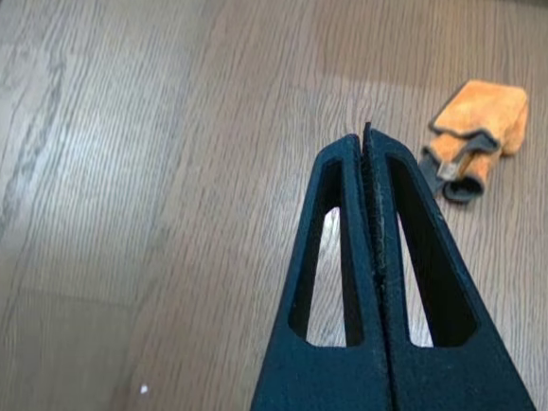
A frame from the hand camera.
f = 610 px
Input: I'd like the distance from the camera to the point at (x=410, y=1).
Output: 809 mm
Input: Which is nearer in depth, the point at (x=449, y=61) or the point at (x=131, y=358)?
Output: the point at (x=131, y=358)
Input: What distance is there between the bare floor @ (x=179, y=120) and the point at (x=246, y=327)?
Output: 264 mm
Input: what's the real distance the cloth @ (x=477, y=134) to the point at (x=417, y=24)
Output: 196 mm
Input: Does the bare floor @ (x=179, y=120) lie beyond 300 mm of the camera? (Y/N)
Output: Y
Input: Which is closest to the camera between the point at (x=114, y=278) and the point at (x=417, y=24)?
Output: the point at (x=114, y=278)
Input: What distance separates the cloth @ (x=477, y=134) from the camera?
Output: 697 mm
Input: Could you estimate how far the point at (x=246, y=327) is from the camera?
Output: 672 mm
